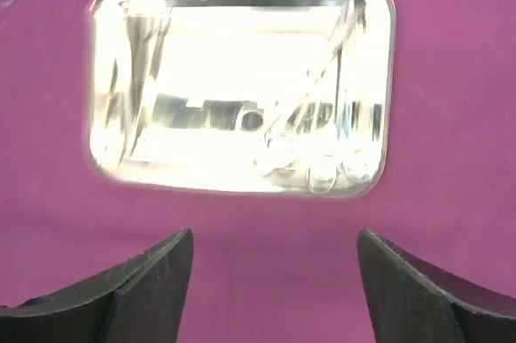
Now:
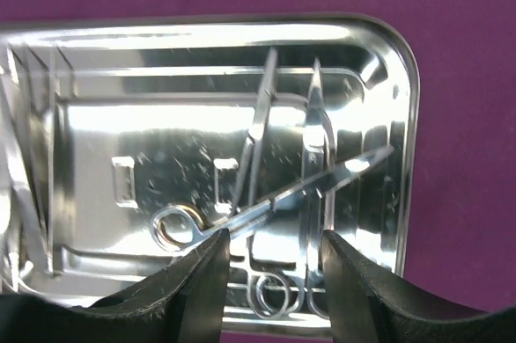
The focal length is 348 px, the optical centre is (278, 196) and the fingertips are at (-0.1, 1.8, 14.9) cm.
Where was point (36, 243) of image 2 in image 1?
[128, 128]
